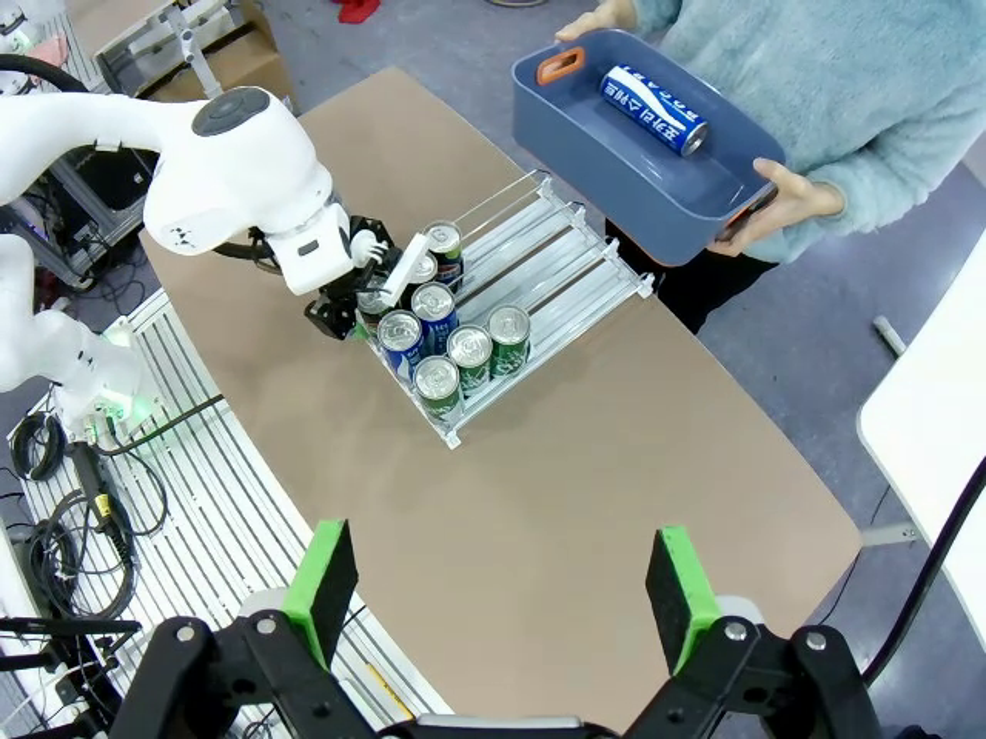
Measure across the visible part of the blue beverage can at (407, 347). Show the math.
Actual size ≈ 4.9 cm
Opposite edges: (382, 347), (424, 347)
Apparent size = 424 − 382 = 42 px
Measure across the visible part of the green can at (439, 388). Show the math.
Actual size ≈ 4.8 cm
Opposite edges: (416, 392), (459, 386)
Apparent size = √((459 − 416)² + (392 − 386)²) = 43 px
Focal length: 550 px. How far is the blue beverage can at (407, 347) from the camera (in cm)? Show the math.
Distance = focal length × actual size ÷ apparent size = 550 × 4.9 ÷ 42 = 64.2 cm
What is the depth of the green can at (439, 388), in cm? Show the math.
Distance = focal length × actual size ÷ apparent size = 550 × 4.8 ÷ 43 = 61.4 cm
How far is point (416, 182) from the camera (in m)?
0.868
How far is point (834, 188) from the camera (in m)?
0.541
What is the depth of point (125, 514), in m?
0.827
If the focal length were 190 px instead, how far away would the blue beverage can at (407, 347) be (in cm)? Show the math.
Distance = focal length × actual size ÷ apparent size = 190 × 4.9 ÷ 42 = 22.2 cm
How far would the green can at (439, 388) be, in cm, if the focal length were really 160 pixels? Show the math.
Distance = focal length × actual size ÷ apparent size = 160 × 4.8 ÷ 43 = 17.9 cm
